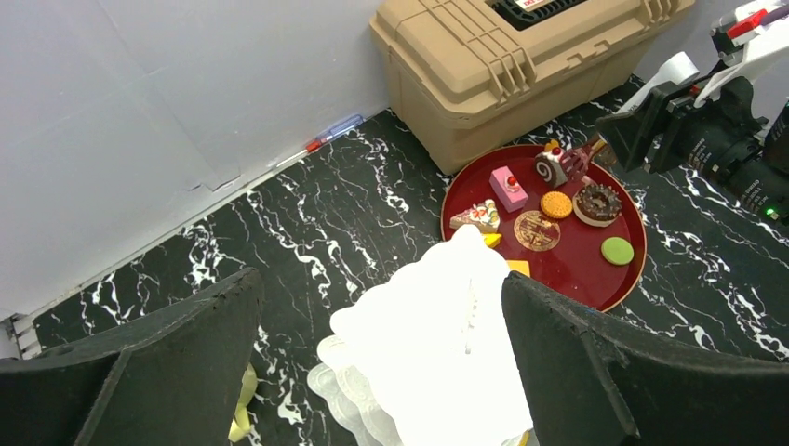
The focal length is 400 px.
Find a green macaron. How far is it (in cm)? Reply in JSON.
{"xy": [617, 248], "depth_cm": 60.0}
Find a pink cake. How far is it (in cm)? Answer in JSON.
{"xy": [511, 194], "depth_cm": 62.1}
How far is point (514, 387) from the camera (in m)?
0.289
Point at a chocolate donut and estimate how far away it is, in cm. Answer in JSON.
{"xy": [595, 200], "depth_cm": 61.8}
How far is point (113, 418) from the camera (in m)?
0.069
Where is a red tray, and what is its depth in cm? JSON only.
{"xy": [570, 267], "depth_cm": 59.8}
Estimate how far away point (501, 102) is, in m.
0.524
